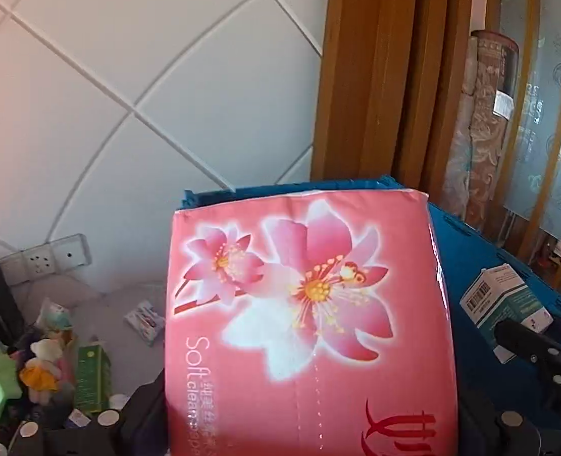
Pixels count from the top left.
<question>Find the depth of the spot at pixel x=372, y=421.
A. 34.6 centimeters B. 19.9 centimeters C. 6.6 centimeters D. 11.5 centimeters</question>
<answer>C</answer>
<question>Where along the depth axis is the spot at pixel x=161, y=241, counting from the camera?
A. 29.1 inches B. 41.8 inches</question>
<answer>A</answer>
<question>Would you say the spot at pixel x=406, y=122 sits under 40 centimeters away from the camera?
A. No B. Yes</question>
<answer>A</answer>
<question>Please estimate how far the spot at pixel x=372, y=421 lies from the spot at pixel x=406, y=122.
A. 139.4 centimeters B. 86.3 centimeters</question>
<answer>B</answer>
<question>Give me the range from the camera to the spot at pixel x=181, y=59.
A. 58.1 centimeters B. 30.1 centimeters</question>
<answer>A</answer>
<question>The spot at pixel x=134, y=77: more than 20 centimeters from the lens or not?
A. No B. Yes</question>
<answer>B</answer>
